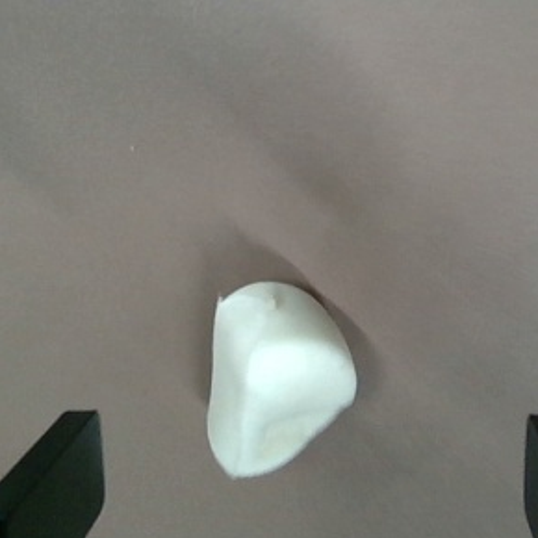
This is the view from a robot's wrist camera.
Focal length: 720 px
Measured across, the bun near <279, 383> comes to 50 millimetres.
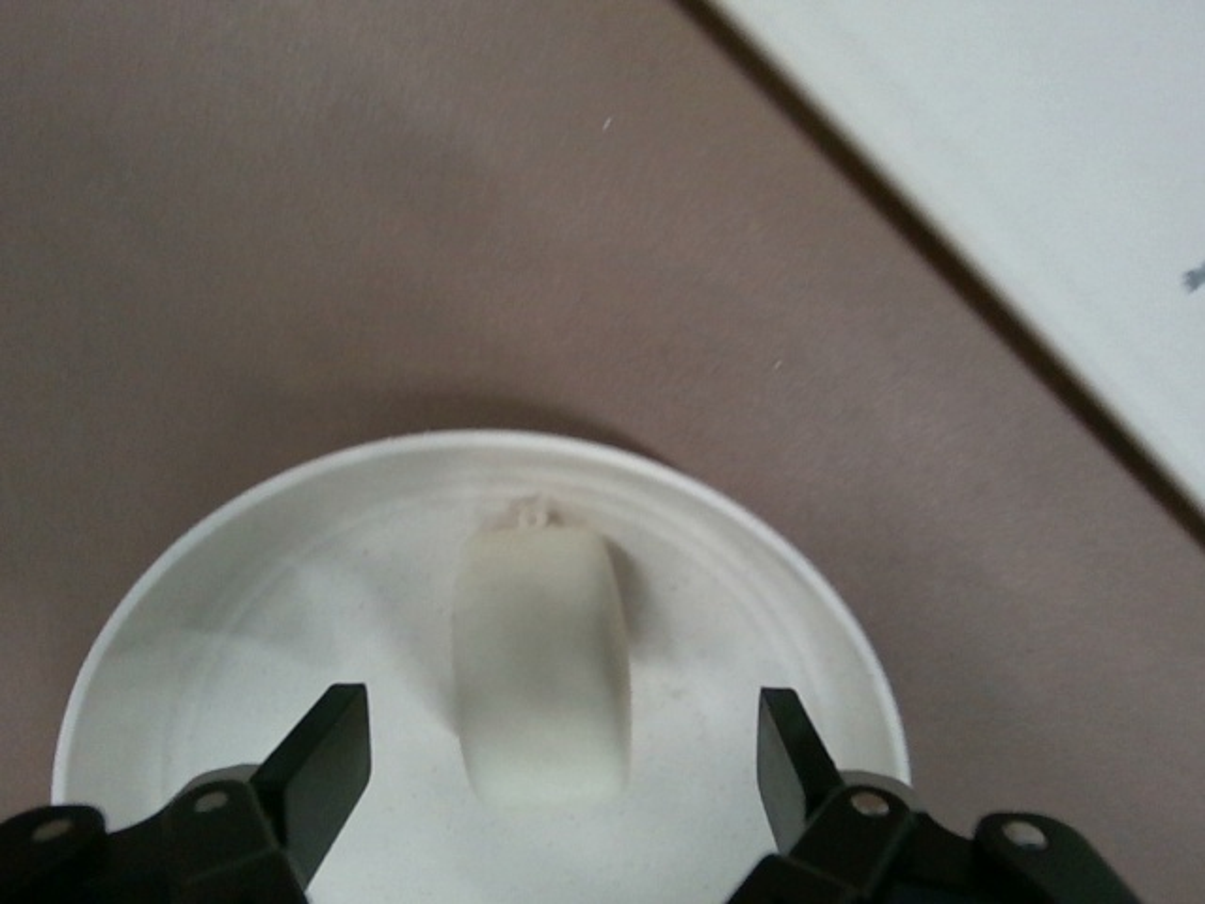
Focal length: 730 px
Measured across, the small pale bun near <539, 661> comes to 41 millimetres.
